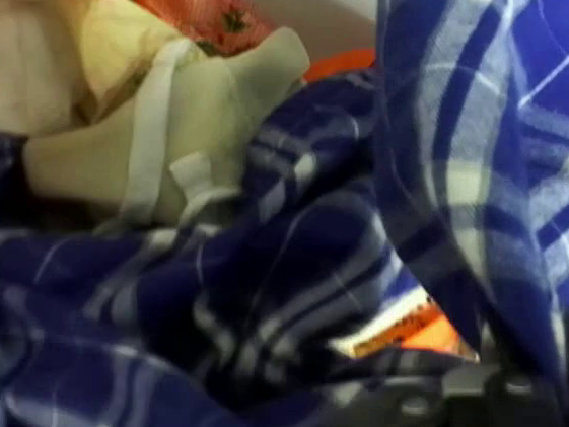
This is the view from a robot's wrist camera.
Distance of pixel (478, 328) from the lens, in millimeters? 152
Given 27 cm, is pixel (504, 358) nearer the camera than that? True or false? True
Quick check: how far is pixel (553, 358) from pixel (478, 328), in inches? 0.9
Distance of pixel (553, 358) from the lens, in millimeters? 131
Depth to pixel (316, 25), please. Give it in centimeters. 44.5
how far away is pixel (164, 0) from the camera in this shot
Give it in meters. 0.411
